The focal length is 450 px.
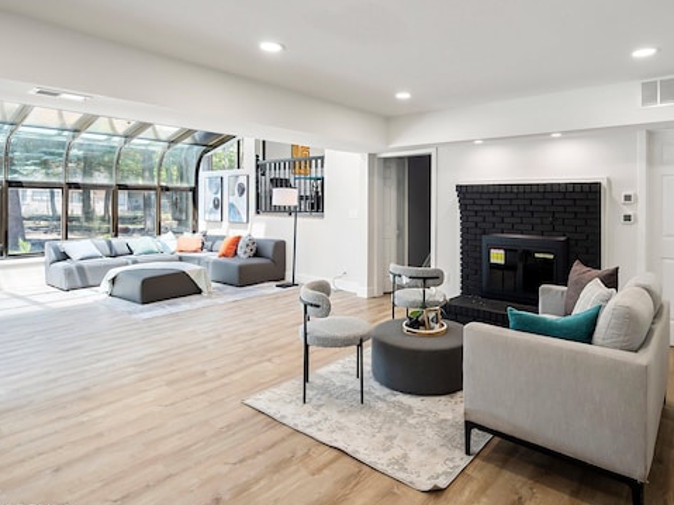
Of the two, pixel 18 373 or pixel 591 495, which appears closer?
pixel 591 495

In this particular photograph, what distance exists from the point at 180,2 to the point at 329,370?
2.74 m

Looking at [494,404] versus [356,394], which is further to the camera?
[356,394]

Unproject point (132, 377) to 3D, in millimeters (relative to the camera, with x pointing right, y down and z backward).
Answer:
(-1562, 967, -3699)

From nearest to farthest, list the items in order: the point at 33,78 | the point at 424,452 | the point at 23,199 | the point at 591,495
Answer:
1. the point at 591,495
2. the point at 424,452
3. the point at 33,78
4. the point at 23,199

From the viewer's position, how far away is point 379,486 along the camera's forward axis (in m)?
2.20

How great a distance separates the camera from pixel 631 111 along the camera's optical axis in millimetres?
3849

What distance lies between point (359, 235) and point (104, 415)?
4294 millimetres

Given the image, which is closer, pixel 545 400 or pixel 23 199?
pixel 545 400

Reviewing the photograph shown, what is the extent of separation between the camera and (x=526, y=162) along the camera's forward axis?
493 centimetres

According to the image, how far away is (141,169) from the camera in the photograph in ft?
31.0

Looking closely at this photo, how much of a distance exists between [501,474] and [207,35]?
328 centimetres

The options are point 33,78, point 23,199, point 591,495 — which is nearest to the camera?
point 591,495

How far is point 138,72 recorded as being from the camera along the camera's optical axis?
11.5ft

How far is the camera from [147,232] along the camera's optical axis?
31.7ft

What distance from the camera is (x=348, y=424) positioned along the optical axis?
2.79 metres

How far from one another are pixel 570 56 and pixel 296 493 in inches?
137

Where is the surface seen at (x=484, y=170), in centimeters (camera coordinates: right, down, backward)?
(181, -100, -529)

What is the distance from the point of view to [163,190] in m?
9.83

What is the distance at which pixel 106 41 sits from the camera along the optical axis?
334 cm

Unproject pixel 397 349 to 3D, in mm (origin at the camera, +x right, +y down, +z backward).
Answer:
(437, 683, -3165)

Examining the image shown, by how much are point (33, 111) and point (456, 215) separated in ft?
21.7

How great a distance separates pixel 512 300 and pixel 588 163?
167cm
